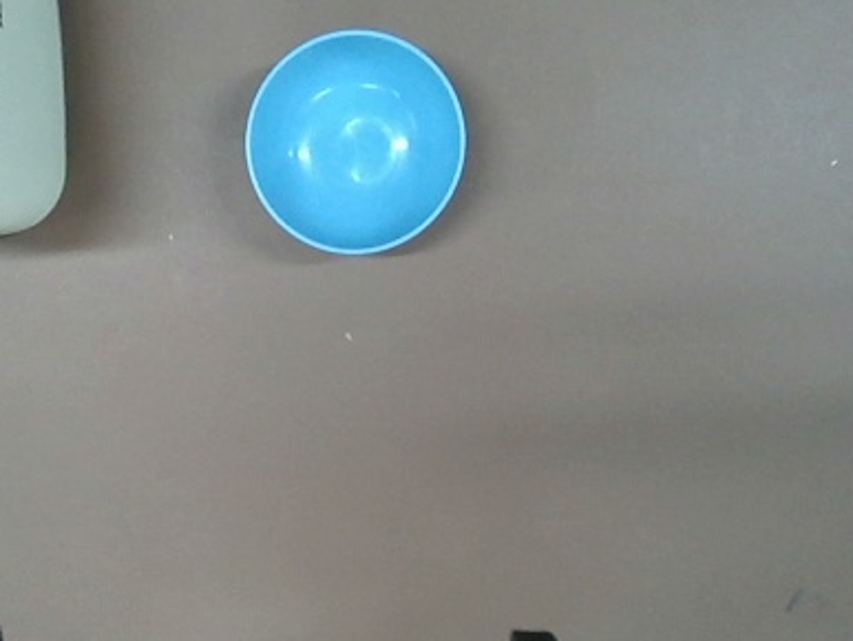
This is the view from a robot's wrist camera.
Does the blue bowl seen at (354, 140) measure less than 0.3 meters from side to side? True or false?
true
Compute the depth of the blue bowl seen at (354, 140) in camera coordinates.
Roughly 569 millimeters.
